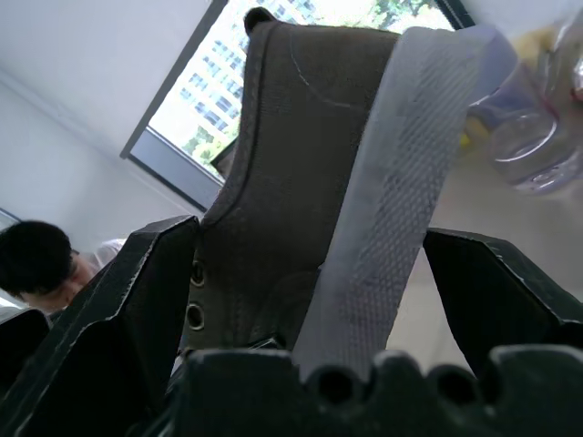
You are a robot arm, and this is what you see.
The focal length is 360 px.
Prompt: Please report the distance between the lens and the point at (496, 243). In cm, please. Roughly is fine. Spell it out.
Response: eight centimetres

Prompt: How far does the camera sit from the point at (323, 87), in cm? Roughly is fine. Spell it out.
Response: nine centimetres

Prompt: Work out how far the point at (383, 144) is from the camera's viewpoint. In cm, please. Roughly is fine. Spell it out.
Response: nine centimetres

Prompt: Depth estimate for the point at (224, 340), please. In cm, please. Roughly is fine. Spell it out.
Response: eleven centimetres

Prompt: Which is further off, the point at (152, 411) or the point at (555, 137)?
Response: the point at (555, 137)

